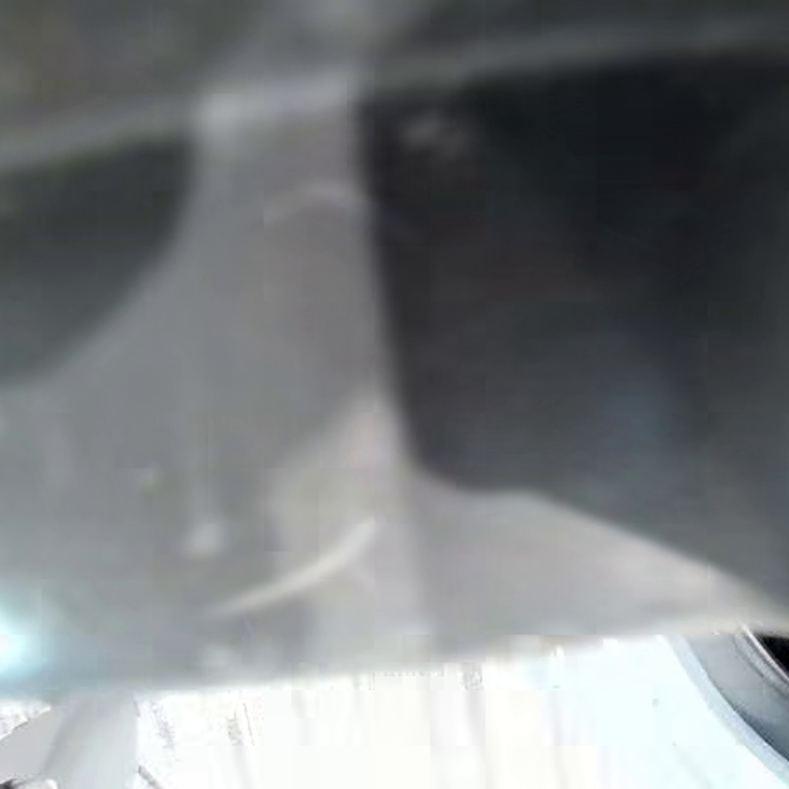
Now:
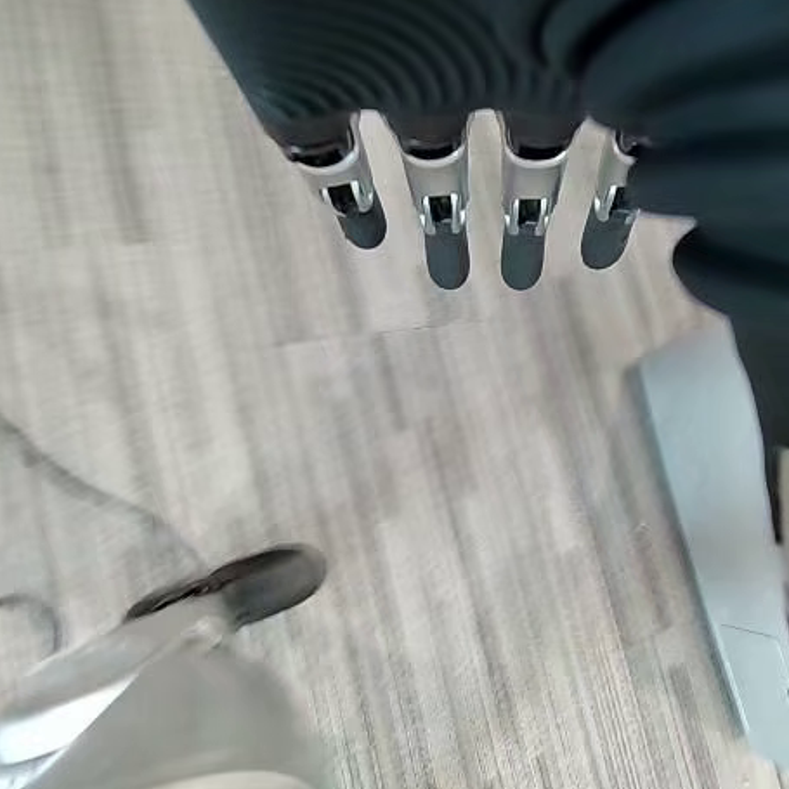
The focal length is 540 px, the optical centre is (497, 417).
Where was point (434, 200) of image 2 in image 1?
moved
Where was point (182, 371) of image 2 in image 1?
out of view
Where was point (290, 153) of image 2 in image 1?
moved
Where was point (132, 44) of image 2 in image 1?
out of view
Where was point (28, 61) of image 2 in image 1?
out of view
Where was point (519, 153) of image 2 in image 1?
moved
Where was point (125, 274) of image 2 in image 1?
out of view
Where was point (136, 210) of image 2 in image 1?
out of view
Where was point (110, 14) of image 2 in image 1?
out of view
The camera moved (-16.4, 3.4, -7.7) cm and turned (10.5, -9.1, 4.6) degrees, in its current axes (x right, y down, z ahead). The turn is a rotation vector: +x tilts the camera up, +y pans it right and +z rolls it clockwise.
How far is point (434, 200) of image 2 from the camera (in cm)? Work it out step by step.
Same point in image 1: it moved, so can't triangulate
Depth: about 16.4 cm
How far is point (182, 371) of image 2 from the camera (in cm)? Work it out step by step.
Same point in image 1: out of view, so can't triangulate
Depth: about 61.2 cm
